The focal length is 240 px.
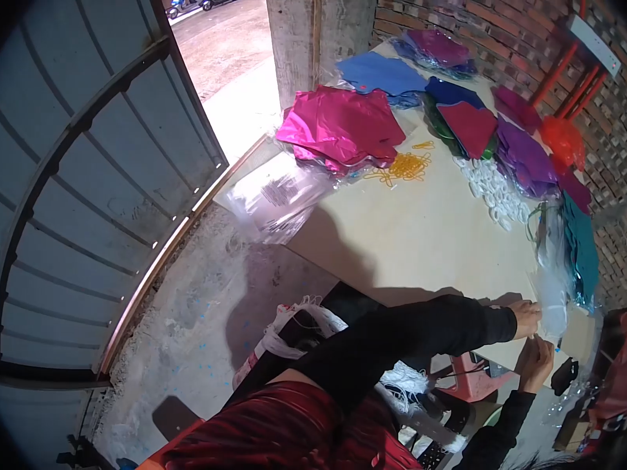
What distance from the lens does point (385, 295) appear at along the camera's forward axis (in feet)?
1.20

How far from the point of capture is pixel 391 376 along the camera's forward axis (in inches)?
18.18

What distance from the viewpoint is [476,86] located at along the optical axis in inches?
23.97

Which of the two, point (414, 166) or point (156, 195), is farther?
point (156, 195)

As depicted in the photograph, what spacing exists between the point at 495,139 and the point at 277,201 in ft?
1.85

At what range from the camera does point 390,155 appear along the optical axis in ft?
1.42

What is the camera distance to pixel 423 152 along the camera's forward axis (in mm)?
471

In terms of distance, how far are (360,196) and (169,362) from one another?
4.524 ft

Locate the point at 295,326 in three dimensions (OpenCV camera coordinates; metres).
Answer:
(-0.041, 0.200, 0.500)

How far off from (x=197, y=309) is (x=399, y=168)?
1218 millimetres

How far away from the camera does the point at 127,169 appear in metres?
0.83

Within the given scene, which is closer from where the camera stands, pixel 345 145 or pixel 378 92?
pixel 345 145

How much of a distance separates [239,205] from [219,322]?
3.127 feet

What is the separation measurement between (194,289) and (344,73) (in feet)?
4.10

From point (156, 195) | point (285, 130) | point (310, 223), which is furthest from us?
point (156, 195)

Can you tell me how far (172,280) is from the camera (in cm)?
124.2

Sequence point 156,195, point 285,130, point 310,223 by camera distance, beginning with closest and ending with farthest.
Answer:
point 310,223 < point 285,130 < point 156,195

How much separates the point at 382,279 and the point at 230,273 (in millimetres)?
1033

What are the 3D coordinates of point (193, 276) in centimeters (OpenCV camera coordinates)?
(-69.0, 23.7, 124.4)

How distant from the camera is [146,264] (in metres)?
1.19

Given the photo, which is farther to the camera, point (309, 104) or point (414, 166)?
point (309, 104)

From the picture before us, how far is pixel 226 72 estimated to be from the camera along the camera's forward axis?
2641 millimetres

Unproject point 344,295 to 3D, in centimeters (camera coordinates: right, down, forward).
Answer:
(7.1, 14.2, 54.6)
